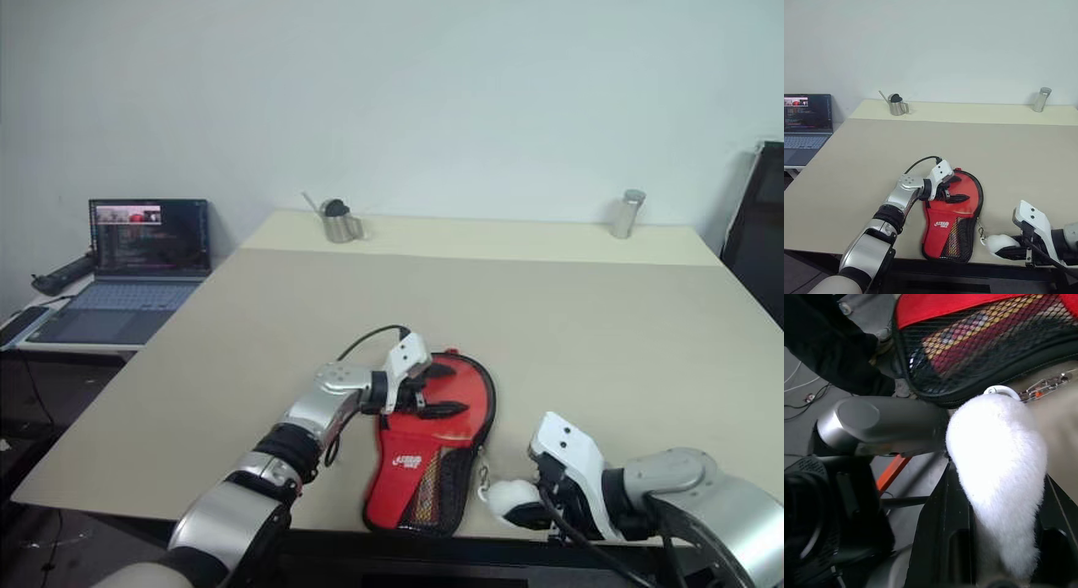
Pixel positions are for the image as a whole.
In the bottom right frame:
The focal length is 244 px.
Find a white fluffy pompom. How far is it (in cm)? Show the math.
Pixel: (999, 457)
Opposite edges: (978, 396), (1037, 558)
Apparent size = sqrt((1037 - 978)^2 + (558 - 396)^2) = 172 px
True size: about 4.8 cm
Depth = focal length * true size / apparent size = 244 * 4.8 / 172 = 6.8 cm
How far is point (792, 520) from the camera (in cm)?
20.7
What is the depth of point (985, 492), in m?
0.06
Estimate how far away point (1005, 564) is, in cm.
6.2
